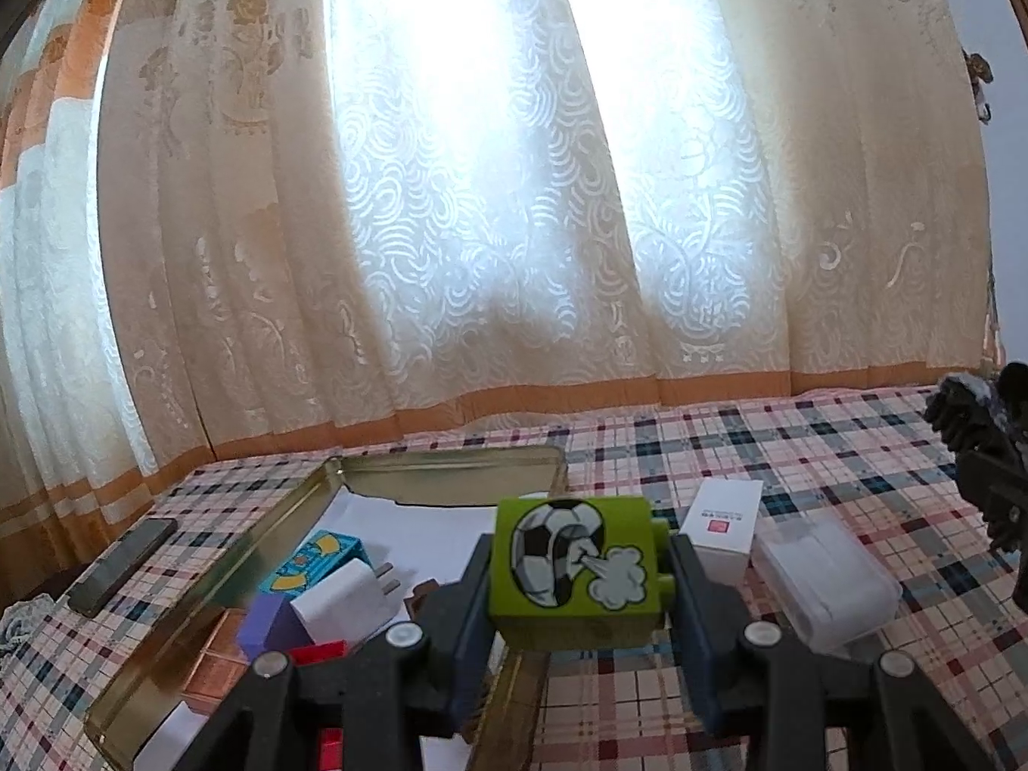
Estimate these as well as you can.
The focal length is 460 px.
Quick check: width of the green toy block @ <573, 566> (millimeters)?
38 millimeters
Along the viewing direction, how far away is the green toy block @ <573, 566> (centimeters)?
10.1 centimeters
